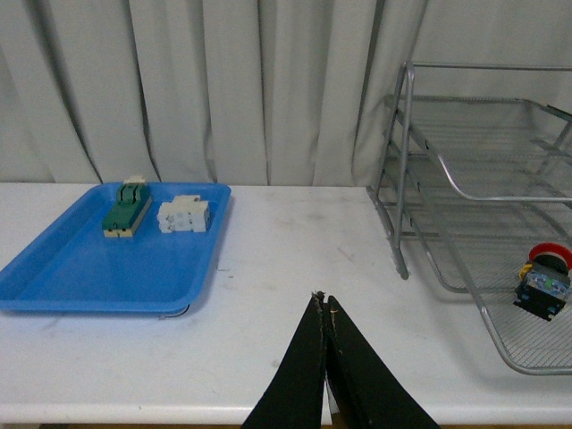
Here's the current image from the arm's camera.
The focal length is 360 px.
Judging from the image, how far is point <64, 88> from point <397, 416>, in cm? 74.5
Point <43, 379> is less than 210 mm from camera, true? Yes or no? No
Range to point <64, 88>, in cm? 62.4
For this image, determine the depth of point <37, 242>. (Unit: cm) 50.5
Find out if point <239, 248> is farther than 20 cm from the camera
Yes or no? Yes
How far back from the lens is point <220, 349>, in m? 0.397
